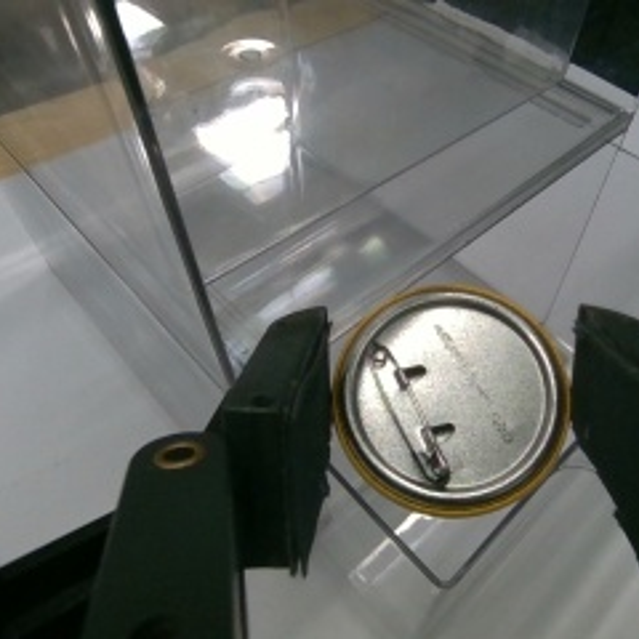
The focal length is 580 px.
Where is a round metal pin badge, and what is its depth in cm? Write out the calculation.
Pixel: (451, 379)
Edges: (334, 400), (565, 400)
Span in pixels = 565 - 334 = 231 px
True span ~ 3.6 cm
Depth = focal length * true span / span in pixels = 580 * 3.6 / 231 = 9.0 cm
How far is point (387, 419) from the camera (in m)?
0.089
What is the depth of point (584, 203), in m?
0.218
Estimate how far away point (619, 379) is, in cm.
8.3
